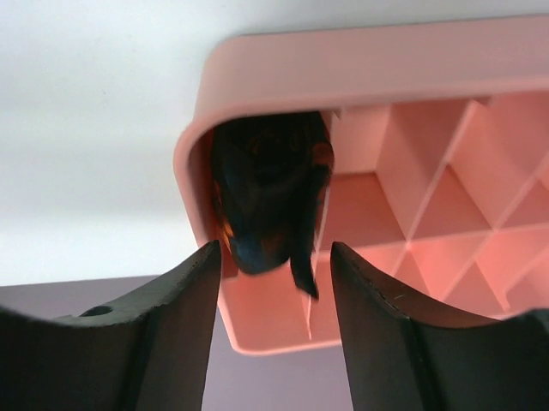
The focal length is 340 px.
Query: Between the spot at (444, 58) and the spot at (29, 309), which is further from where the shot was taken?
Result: The spot at (29, 309)
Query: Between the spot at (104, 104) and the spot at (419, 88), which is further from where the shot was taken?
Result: The spot at (104, 104)
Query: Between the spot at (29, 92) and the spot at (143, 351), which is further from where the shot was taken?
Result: The spot at (29, 92)
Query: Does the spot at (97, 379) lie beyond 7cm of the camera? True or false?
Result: False
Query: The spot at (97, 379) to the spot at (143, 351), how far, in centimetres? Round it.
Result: ~1cm
